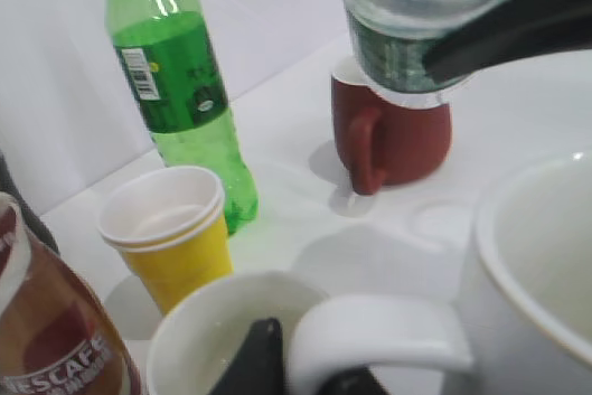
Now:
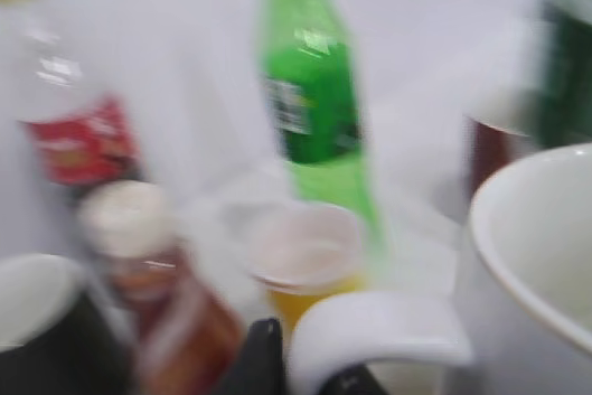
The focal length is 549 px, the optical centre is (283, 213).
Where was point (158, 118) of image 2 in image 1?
[19, 108]
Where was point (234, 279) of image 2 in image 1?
[113, 261]
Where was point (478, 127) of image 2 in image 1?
[333, 83]
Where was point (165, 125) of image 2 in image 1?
[28, 115]
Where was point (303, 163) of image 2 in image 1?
[163, 131]
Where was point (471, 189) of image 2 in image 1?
[337, 146]
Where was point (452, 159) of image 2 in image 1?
[326, 125]
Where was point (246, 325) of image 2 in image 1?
[124, 301]
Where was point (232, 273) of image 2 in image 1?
[111, 256]
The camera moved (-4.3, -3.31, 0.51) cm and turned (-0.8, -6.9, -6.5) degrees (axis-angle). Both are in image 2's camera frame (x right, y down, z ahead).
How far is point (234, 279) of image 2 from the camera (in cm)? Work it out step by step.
In image 1: (113, 261)
Lens distortion: small
Without the rotation = (113, 261) rotated by (0.8, 6.9, 6.5) degrees = (179, 237)
Disparity in x = 179 − 234 = -55 px
Pixels from centre = 179 − 283 = -104 px
Depth = (focal length × move right − pixels from centre × move ahead) ÷ disparity = (549 × (-4.3) − (-104) × 0.51) ÷ (-55) = (-2360.7 − (-53.04)) ÷ (-55) = -2307.66 ÷ (-55) = 42.0 cm
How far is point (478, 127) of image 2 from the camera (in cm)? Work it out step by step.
In image 1: (333, 83)
Lens distortion: small
Without the rotation = (333, 83) rotated by (0.8, 6.9, 6.5) degrees = (416, 83)
Disparity in x = 416 − 478 = -62 px
Pixels from centre = 416 − 283 = 133 px
Depth = (focal length × move right − pixels from centre × move ahead) ÷ disparity = (549 × (-4.3) − 133 × 0.51) ÷ (-62) = (-2360.7 − 67.83) ÷ (-62) = -2428.53 ÷ (-62) = 39.2 cm
